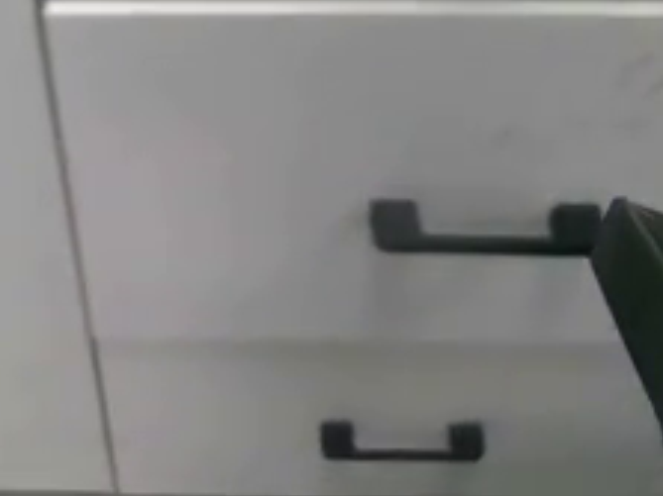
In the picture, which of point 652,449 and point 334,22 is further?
point 652,449

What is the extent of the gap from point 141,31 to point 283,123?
2.93 inches

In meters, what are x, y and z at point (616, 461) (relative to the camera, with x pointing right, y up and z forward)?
(0.191, -0.148, 0.694)

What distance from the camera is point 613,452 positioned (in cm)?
68.0

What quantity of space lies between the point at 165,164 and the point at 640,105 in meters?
0.196

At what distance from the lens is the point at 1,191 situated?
412 millimetres

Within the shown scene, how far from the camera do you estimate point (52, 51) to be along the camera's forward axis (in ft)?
1.167

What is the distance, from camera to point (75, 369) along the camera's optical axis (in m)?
0.535

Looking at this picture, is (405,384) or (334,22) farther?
(405,384)

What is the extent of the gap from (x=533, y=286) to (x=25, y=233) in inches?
10.11

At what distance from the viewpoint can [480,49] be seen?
38.3 cm

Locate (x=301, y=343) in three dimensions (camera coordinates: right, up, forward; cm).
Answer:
(-1.9, -5.3, 53.6)

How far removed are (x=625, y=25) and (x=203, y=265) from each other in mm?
213

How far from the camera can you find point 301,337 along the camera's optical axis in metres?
0.530

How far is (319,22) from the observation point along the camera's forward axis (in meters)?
0.361

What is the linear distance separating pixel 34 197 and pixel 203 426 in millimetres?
236

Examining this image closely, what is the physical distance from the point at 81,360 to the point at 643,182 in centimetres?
30.1

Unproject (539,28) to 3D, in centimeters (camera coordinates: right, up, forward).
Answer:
(7.4, 8.1, 37.7)

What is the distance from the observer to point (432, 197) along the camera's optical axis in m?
0.449

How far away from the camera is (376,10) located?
0.362 meters
